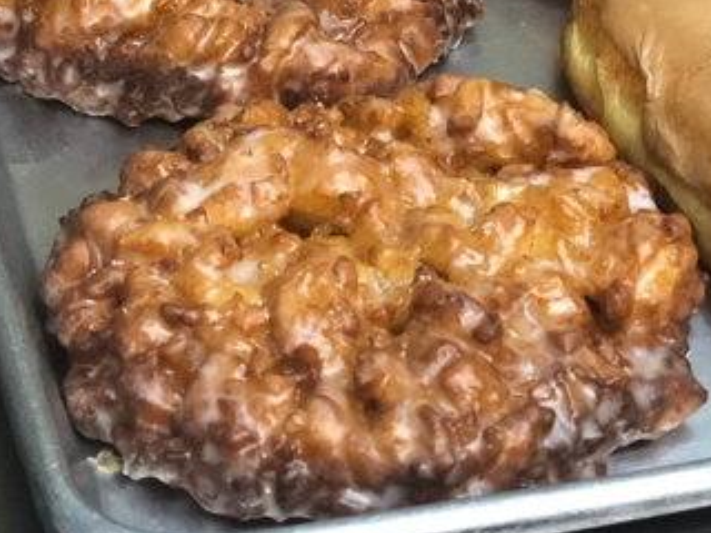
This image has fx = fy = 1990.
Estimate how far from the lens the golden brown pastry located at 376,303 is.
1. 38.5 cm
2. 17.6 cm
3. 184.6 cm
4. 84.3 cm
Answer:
1
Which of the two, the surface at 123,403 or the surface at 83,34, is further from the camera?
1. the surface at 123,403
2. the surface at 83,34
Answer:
2
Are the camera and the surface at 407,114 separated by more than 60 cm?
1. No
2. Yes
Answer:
1
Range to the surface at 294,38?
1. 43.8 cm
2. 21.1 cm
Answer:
1
